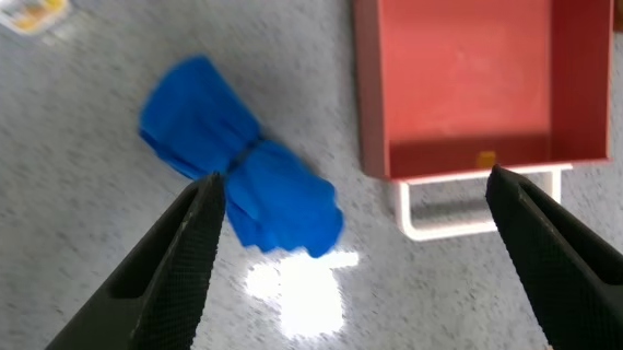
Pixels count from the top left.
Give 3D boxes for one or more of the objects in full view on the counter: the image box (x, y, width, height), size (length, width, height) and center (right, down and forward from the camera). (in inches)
1. blue cloth: [140, 56, 203, 201]; [6.4, 2.9, 2.2]; [-1.9, -0.1, 10.5] in

